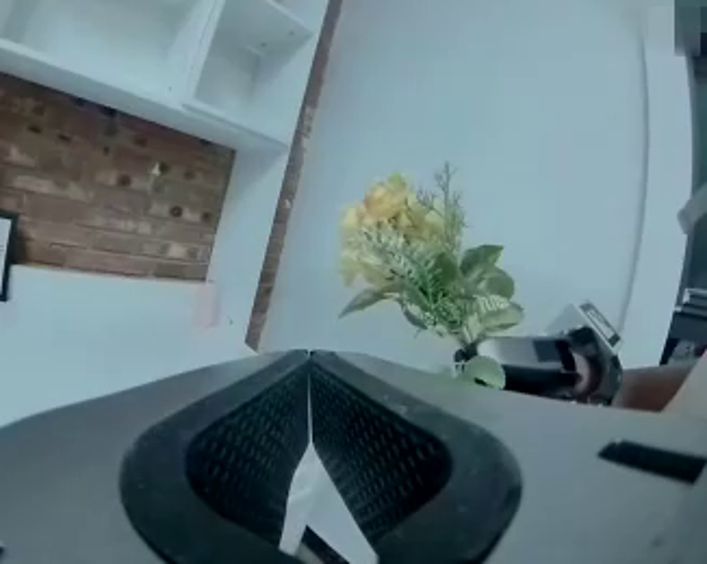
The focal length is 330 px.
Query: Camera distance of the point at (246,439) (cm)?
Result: 8.2 cm
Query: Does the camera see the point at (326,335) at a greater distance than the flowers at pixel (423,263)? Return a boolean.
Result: true
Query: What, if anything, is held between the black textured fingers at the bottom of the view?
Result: Nothing clearly seems to be held there, though a white pointed piece shows between the fingers.
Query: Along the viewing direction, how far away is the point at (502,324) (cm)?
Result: 26.8 cm
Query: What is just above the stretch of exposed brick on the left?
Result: White shelving
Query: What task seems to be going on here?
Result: Handling or arranging a bouquet
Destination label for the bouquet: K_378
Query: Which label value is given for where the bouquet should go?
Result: The bouquet should go to K_378.
